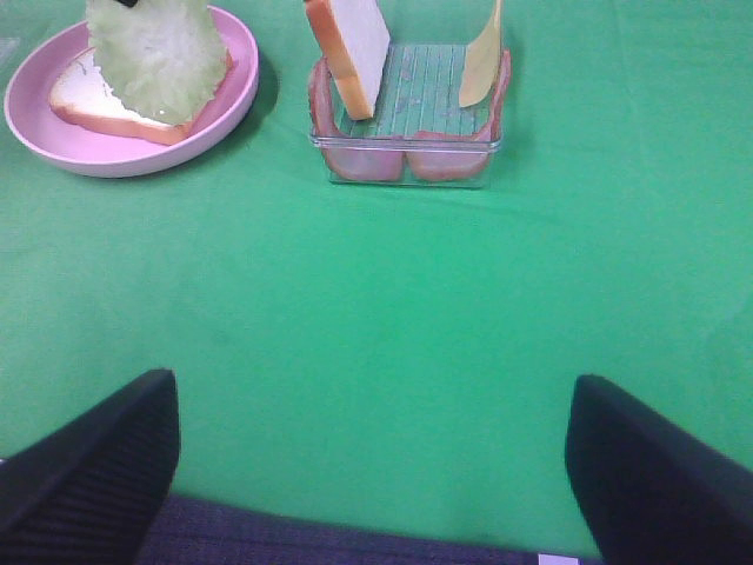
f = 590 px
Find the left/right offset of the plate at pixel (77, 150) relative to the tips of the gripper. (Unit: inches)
Left 9.1 inches

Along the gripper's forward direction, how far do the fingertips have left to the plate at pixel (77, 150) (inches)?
Roughly 14.9 inches

